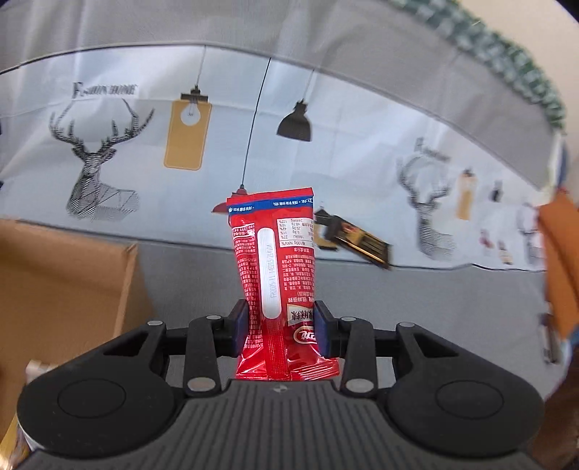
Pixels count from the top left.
**Question:** For this photo, is the cardboard box near column 65, row 282 or the printed cloth near column 326, row 109 closer to the camera? Reply in plain English.
**Answer:** The cardboard box is closer to the camera.

**Question:** Find the depth of the long red packet near column 275, row 260. Roughly is fine. Reply in plain English.
**Answer:** 15cm or so.

**Question:** Which of these two is further from the camera: point column 340, row 230, point column 207, row 254? Reply in plain English.
**Answer:** Farther: point column 340, row 230

